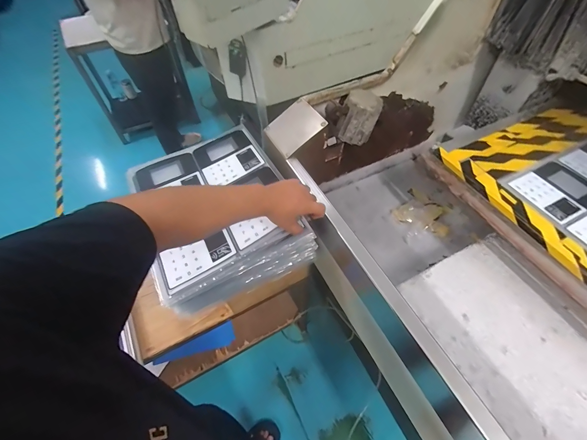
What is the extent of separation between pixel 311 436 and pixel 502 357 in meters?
0.872

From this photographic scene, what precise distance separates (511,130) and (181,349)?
4.221 ft

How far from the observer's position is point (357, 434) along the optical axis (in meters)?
1.081

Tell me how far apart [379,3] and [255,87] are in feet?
2.246

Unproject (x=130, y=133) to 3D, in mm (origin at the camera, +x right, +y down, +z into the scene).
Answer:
(-1153, -616, 2020)

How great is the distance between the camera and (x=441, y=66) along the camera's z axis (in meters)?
0.898

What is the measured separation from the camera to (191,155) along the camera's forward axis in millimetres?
763

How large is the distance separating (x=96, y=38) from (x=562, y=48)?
6.579 ft

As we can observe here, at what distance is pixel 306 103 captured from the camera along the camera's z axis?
2.312 ft

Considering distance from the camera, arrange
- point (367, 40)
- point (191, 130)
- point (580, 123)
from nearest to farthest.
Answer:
point (580, 123) < point (367, 40) < point (191, 130)

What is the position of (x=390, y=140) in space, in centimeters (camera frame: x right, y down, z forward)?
(35.8, -29.3, 105.3)

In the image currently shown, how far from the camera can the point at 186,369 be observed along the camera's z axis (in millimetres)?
1015

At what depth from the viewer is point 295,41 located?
1217 millimetres

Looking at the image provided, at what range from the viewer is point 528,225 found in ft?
2.127

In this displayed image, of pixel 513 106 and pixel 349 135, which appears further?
pixel 513 106

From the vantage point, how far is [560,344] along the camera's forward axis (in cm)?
59.3

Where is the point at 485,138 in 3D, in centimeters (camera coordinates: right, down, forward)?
(55.4, -23.4, 82.2)

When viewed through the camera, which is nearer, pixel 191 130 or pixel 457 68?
pixel 457 68

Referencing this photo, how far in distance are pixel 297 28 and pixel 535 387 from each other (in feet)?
4.462

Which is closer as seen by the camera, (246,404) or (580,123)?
(580,123)

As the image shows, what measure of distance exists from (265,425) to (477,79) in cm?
152.6

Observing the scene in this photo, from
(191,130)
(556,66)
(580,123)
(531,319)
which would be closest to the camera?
(531,319)

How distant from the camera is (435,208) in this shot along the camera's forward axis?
3.202 ft
